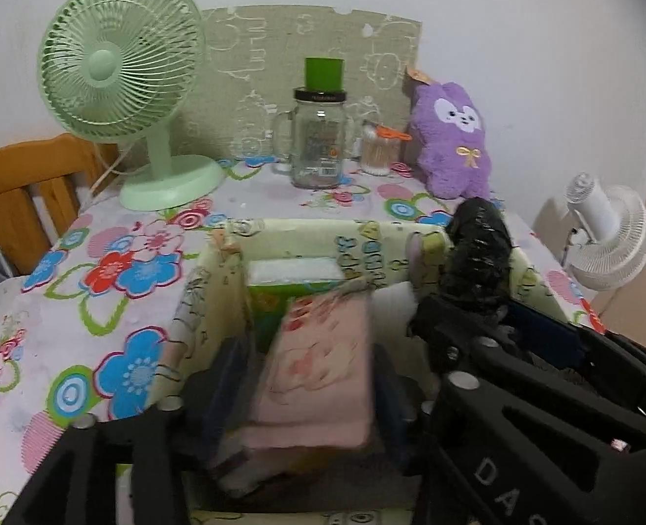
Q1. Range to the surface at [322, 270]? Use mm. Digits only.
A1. 166

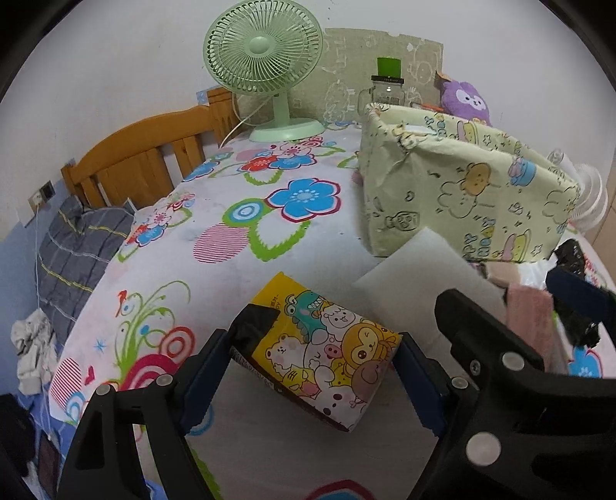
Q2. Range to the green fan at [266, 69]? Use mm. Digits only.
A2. 297

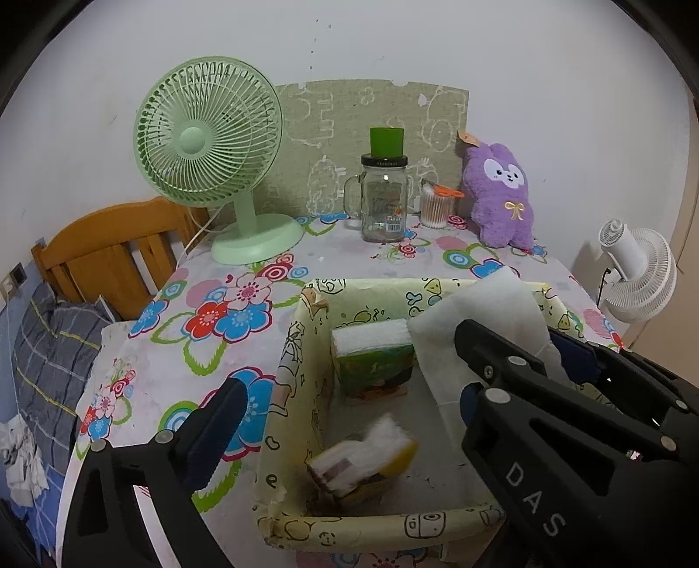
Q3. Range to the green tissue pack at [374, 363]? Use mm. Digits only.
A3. 168

